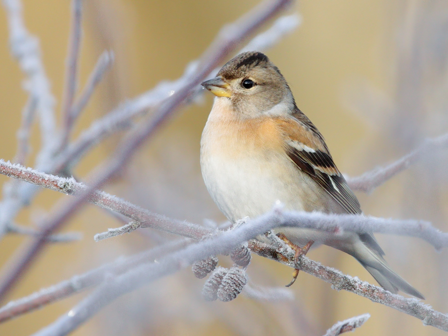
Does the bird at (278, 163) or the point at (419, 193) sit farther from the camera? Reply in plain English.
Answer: The bird at (278, 163), it's more distant.
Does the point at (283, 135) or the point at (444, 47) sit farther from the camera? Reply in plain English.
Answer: The point at (283, 135), it's more distant.
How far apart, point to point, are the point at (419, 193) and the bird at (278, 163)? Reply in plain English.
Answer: I'd say 8.3 centimetres.
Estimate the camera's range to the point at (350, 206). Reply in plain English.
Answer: Roughly 34.4 centimetres.
